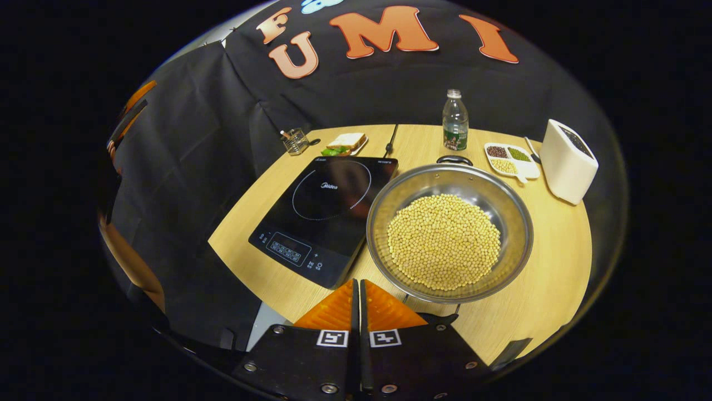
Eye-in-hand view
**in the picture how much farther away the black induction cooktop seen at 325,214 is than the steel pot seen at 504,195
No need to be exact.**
11 centimetres.

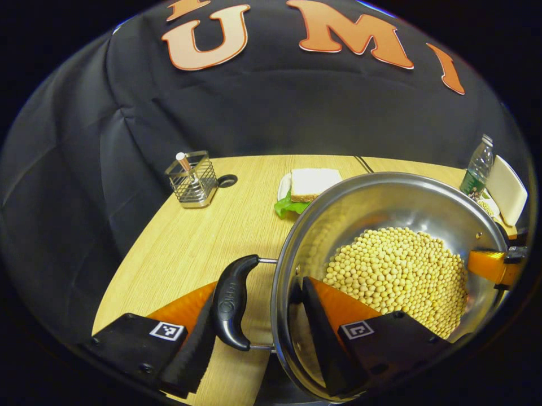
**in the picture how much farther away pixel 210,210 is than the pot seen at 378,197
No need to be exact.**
21 centimetres.

